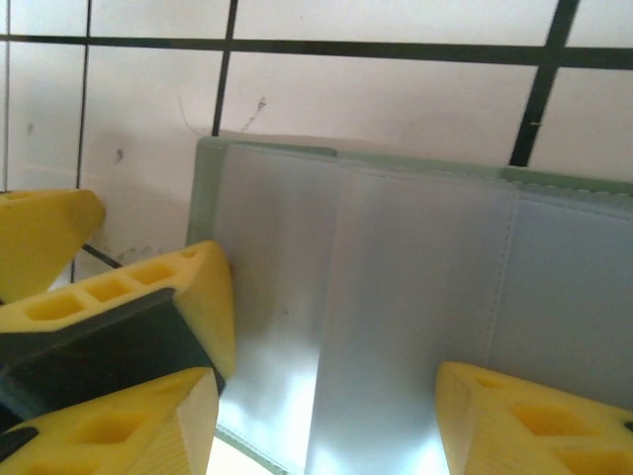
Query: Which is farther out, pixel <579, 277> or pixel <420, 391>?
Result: pixel <420, 391>
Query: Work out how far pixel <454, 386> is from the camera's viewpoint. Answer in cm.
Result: 8.1
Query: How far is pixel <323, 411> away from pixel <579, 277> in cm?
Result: 7.5
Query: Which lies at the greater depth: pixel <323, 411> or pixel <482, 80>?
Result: pixel <323, 411>
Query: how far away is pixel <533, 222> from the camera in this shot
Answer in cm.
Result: 8.1
